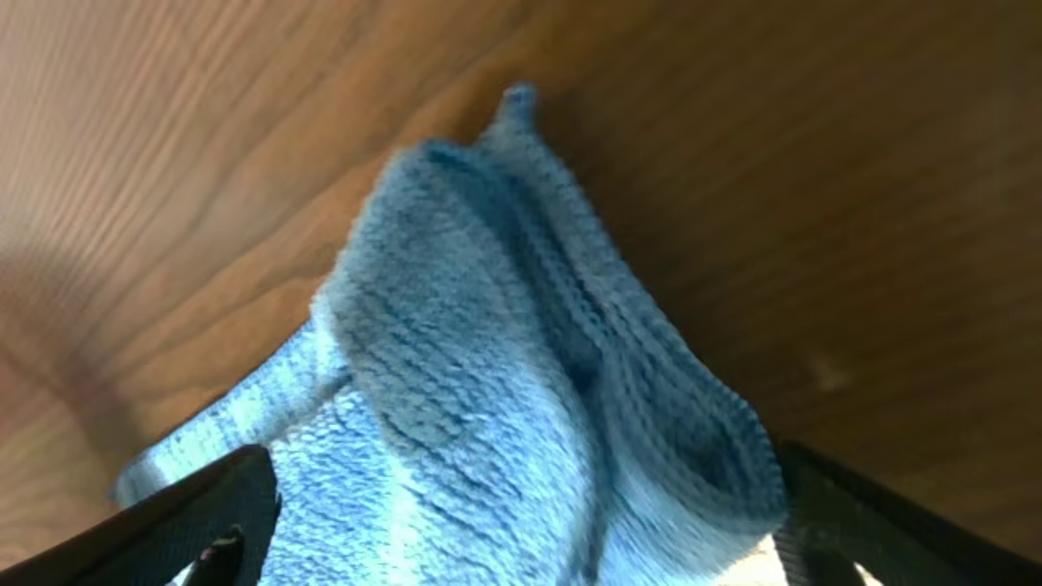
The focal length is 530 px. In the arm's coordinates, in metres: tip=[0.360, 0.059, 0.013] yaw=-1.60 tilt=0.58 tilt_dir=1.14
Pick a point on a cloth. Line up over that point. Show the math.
Cloth: pixel (512, 440)
Spot straight below the gripper: (531, 469)
Gap right in the image ≈ -0.004 m
Gap up in the image ≈ 0.005 m
Image right, in the arm's axes = (cos(yaw), sin(yaw)) = (cos(-1.60), sin(-1.60)) = (-0.029, -1.000)
Image up, in the arm's axes = (-sin(yaw), cos(yaw)) = (1.000, -0.029)
Move = gap right × image right + gap up × image up = -0.004 × (-0.029, -1.000) + 0.005 × (1.000, -0.029) = (0.005, 0.004) m
Target = tip + move = (0.360, 0.059) + (0.005, 0.004) = (0.365, 0.063) m
Length of the move = √(0.005² + 0.004²) = 0.006 m
Lined up to begin with (within 0.02 m)? 0.006 < 0.02, so yes
